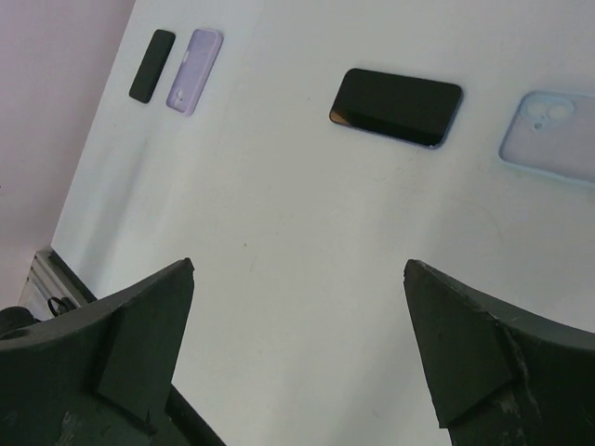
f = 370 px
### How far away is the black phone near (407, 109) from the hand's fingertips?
311 mm

